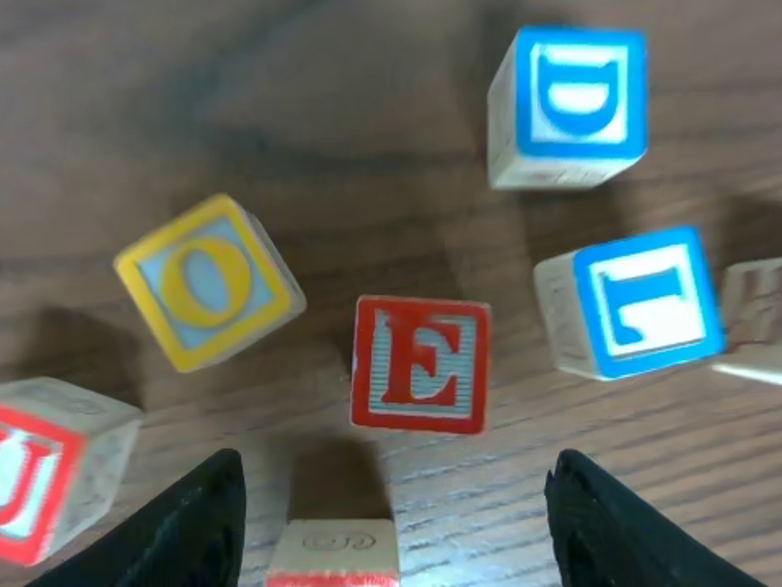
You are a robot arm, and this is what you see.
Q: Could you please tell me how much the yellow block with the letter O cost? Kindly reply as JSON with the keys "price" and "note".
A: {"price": null, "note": "The price cannot be told from the photo."}
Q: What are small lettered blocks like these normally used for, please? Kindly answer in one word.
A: Playing
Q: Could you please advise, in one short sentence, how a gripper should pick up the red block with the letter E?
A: Please align the jaws with two opposite sides of the block and close them gently.
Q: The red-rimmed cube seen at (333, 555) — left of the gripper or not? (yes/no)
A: yes
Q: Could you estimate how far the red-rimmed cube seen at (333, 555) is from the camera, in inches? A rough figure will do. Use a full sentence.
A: The camera is separated from the red-rimmed cube seen at (333, 555) by 5 inches.
